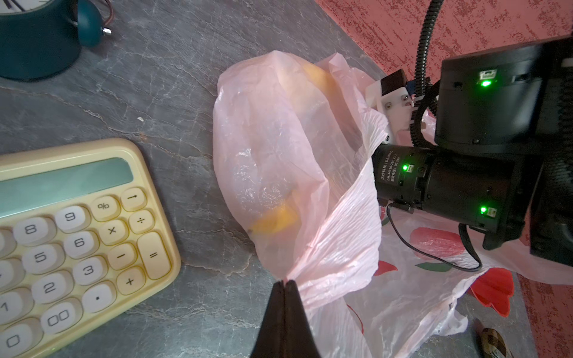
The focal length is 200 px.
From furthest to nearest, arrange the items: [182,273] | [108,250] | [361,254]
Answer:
[182,273]
[108,250]
[361,254]

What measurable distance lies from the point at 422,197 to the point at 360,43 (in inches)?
20.77

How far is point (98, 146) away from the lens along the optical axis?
0.543 feet

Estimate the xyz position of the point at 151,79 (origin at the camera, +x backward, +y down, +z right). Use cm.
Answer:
(-22.9, -10.5, -15.1)

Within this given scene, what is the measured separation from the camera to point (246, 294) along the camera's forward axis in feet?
0.685

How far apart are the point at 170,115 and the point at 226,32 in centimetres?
17.2

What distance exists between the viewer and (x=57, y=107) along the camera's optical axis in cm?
17.9

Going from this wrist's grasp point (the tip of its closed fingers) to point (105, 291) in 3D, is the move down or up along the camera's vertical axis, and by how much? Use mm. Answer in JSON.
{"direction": "down", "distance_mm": 24}

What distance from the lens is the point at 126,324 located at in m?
0.158

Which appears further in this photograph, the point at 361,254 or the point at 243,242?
the point at 243,242

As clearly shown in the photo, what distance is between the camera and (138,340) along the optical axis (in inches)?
6.26

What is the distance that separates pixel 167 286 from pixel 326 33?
0.538m

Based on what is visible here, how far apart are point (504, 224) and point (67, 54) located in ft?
1.244

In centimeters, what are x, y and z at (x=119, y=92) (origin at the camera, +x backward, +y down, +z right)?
(-20.8, -8.3, -17.1)

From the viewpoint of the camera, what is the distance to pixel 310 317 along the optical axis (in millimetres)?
190

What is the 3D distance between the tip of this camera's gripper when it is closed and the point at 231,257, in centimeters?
13.3

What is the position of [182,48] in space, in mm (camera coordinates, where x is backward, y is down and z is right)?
(-262, -158, -133)

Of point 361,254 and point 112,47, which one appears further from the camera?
point 112,47

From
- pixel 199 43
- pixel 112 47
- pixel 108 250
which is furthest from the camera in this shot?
pixel 199 43

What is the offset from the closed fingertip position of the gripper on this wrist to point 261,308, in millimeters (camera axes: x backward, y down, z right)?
(-118, 78, -23)

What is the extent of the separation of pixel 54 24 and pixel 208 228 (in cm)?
20.0

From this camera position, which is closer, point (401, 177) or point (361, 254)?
point (361, 254)

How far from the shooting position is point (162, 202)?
0.197 m

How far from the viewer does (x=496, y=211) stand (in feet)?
0.465

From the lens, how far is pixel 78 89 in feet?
0.625

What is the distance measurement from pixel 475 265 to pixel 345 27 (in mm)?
565

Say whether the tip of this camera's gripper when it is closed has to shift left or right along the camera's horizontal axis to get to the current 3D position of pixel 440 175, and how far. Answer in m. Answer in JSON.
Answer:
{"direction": "right", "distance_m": 0.131}
